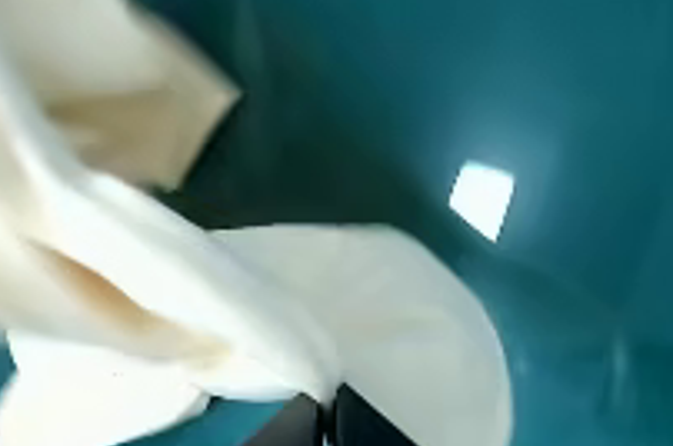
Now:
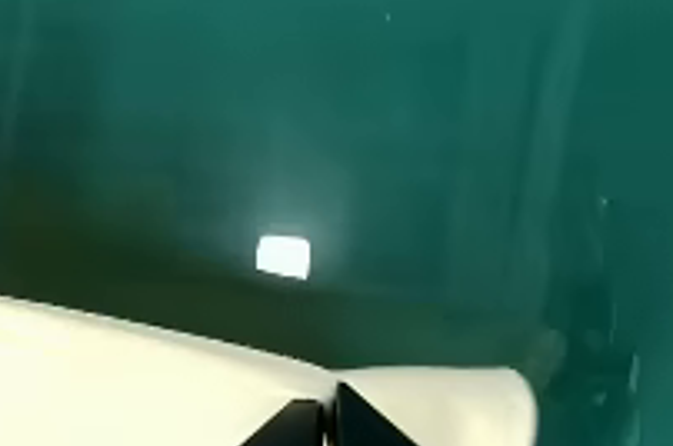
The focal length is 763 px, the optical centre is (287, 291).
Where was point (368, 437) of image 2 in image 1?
on the gripper
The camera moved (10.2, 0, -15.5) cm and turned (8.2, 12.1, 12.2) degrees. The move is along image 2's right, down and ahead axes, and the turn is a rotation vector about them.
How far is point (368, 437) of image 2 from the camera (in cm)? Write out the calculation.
Match in image 1: it moves with the camera, so can't triangulate
Depth ≈ 13.4 cm
